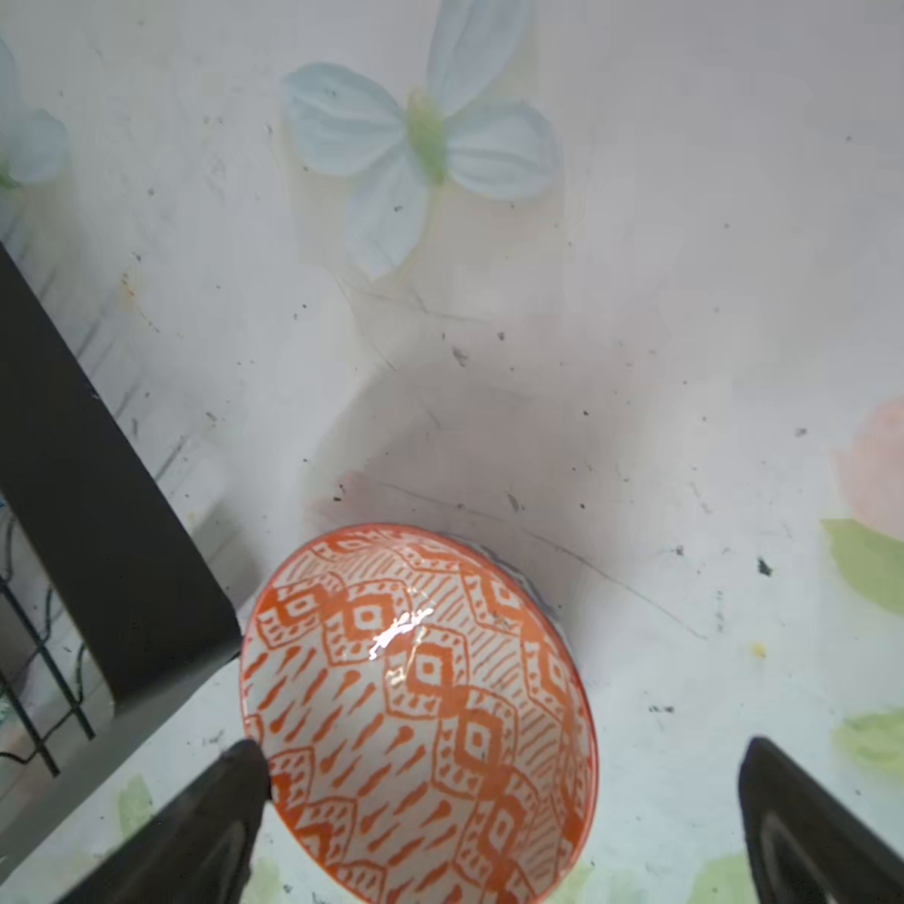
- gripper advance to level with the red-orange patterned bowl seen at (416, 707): 3 inches
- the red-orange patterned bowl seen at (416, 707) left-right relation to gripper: left
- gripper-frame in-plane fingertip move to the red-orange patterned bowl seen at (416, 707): left by 1 inch and down by 3 inches
